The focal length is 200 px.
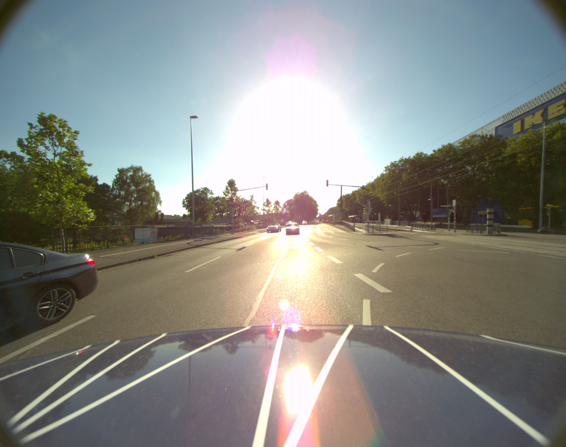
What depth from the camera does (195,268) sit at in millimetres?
7664

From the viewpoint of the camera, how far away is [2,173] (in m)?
23.7

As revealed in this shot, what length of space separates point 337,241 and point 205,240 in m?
11.4

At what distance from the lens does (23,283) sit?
2.89m

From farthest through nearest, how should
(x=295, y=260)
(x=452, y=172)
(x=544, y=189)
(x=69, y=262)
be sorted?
(x=452, y=172) > (x=544, y=189) > (x=295, y=260) > (x=69, y=262)

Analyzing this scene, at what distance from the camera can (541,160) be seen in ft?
98.0

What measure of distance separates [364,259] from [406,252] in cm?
300

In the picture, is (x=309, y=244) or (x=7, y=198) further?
(x=7, y=198)

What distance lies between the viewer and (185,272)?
6.96 metres

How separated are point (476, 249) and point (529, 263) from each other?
12.1 feet

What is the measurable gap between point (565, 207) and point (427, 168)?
24.8m

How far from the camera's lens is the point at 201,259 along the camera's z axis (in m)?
9.40

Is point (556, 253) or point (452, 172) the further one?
point (452, 172)

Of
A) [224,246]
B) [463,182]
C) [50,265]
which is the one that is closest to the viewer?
[50,265]

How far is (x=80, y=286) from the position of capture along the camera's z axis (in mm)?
3647

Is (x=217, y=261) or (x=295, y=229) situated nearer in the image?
(x=217, y=261)

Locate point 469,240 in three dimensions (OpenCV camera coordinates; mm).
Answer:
(13672, 1095, 14643)

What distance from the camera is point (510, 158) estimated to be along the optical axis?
112ft

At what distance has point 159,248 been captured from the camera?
12412 mm

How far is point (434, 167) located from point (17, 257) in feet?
210

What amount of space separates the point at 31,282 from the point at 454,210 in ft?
98.5

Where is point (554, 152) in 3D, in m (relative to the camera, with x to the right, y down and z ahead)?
(39.96, -10.85, 29.37)

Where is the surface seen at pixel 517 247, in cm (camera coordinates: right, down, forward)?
(1284, 122, 1096)
